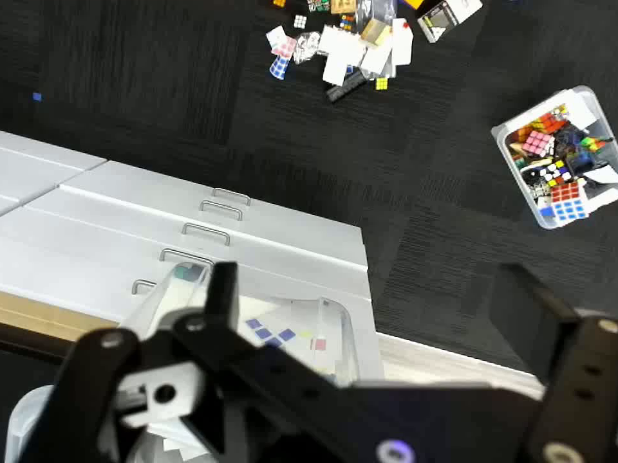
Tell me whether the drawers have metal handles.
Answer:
Yes, they do.
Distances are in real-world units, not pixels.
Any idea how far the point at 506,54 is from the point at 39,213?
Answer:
The Euclidean distance from the point at 506,54 to the point at 39,213 measures 124.1cm.
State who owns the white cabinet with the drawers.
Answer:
I can't tell from the photo who owns the cabinet.
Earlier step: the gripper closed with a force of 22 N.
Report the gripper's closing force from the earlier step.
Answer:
22 N
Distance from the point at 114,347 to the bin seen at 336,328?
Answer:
The point at 114,347 lies at a distance from the bin seen at 336,328 of about 44.5cm.
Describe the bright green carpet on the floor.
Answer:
The floor isn't bright green; it is dark, nearly black, with a faint striped texture.
